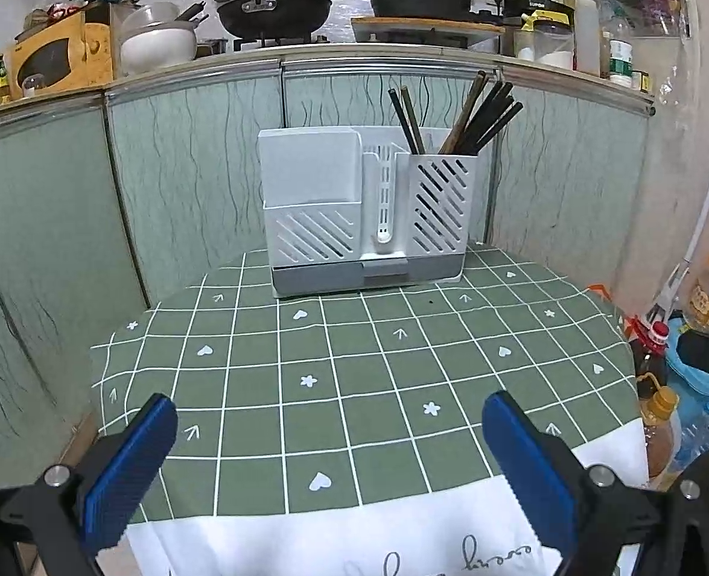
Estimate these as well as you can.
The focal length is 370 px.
How far do you reckon the microwave at 53,56 is from the green checked tablecloth at 358,379? Answer: 126.9 centimeters
Estimate how far from the lens the white slotted utensil holder at 367,222 is. Answer: 40.8 centimeters
How far does the camera sit from the point at 375,532? Answer: 19.7 centimeters
How far is it from the white slotted utensil holder at 367,222 over to the point at 130,438? Answer: 35.7 centimeters
